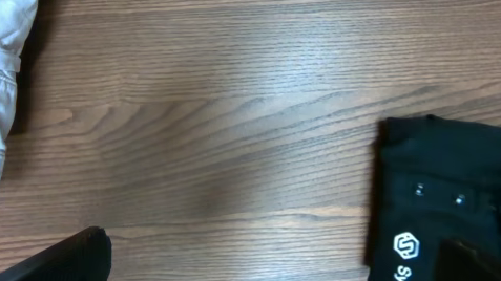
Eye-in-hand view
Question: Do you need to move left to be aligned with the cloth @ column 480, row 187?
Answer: no

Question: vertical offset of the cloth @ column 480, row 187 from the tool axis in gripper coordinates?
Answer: down: 12.6 cm

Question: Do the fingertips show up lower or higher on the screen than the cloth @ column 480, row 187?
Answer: lower

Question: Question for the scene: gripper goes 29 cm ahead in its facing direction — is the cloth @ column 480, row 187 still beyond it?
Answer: no

